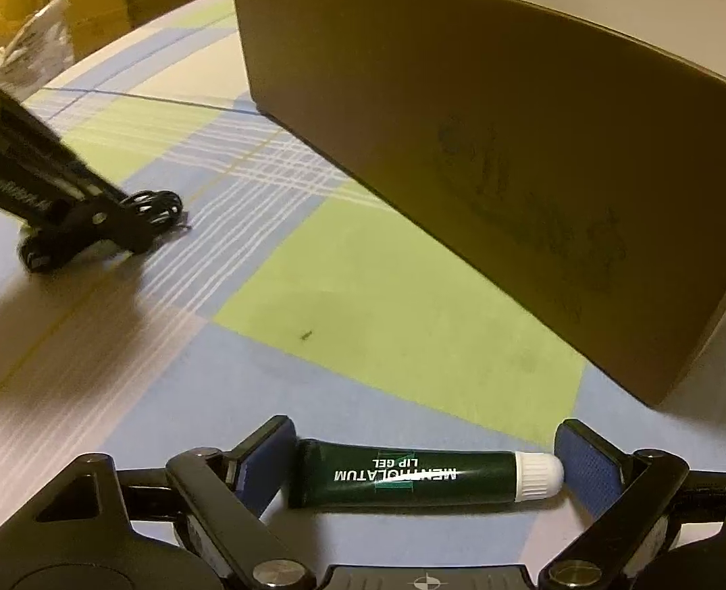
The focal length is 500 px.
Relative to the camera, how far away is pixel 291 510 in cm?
13.4

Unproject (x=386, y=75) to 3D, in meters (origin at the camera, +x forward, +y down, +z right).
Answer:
(0.194, -0.090, 0.008)

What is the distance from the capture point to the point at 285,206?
0.853 feet

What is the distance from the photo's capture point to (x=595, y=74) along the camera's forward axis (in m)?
0.112

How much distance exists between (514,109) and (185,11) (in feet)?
2.171

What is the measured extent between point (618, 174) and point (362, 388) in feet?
0.363

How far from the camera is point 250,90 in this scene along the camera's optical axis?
13.75 inches

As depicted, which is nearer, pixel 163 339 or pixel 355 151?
pixel 163 339

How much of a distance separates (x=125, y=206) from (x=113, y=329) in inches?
2.40

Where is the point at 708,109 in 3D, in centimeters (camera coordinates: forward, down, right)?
(8.9, -4.3, 7.7)

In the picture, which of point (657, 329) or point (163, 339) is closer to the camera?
point (657, 329)

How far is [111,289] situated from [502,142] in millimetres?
190

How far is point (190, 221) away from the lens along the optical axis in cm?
26.0

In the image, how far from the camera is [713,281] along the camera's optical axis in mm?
110

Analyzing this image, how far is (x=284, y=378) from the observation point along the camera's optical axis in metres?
0.183

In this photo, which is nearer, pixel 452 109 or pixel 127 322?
pixel 452 109

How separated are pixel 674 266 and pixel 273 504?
13.2cm

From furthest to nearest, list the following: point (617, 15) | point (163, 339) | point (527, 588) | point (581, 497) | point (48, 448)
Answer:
point (617, 15), point (163, 339), point (48, 448), point (581, 497), point (527, 588)

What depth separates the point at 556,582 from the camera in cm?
5.2

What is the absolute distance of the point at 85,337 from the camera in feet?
0.683

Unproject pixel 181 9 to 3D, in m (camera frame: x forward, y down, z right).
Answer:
(0.626, -0.416, -0.280)

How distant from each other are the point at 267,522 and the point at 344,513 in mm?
23

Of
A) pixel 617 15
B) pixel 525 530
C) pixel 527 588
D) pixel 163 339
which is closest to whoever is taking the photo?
pixel 527 588
